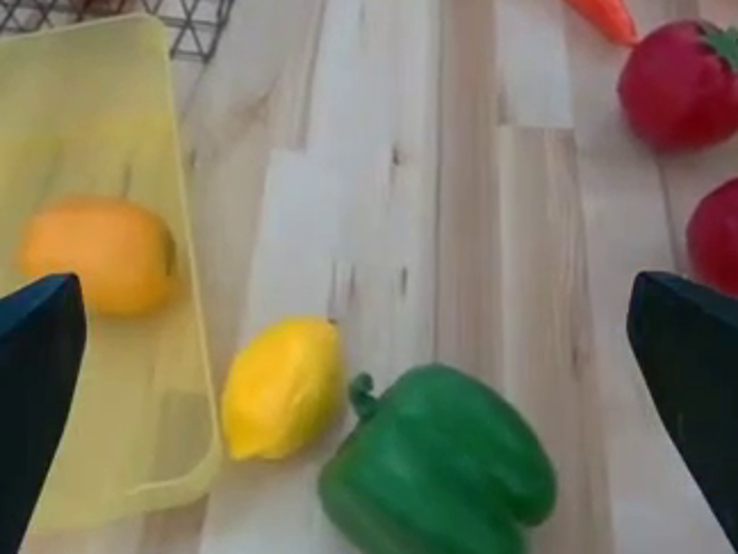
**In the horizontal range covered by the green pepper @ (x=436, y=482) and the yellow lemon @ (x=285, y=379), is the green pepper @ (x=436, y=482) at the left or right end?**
Right.

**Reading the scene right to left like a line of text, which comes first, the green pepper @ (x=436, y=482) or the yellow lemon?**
The green pepper.

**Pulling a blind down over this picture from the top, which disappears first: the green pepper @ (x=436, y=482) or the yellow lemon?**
The yellow lemon.

